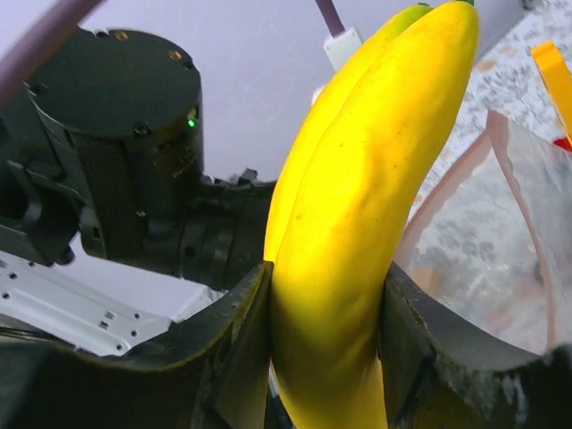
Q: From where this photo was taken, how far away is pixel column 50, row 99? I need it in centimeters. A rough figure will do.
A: 14 cm.
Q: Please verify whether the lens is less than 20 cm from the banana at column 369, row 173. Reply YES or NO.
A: YES
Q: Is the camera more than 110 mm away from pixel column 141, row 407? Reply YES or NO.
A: NO
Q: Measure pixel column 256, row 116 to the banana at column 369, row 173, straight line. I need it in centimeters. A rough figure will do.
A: 63 cm or so.
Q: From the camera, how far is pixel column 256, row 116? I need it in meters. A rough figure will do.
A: Maybe 0.72 m.
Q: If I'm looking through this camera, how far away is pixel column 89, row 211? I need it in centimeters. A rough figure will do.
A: Looks like 20 cm.
